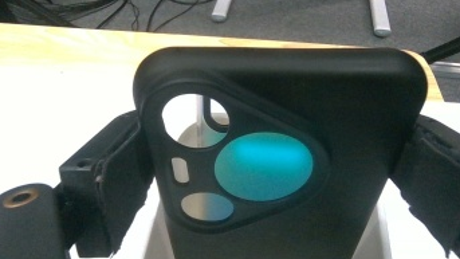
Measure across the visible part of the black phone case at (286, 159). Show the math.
True span ≈ 7.2 cm
Edges: (152, 159), (397, 159)
Span in pixels = 397 - 152 = 245 px
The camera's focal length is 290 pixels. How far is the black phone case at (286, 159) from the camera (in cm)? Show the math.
Distance = focal length * true span / span in pixels = 290 * 7.2 / 245 = 8.5 cm
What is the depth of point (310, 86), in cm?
7.3
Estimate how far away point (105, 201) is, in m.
0.068
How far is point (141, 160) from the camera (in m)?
0.084
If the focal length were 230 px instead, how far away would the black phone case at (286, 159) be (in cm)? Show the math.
Distance = focal length * true span / span in pixels = 230 * 7.2 / 245 = 6.8 cm
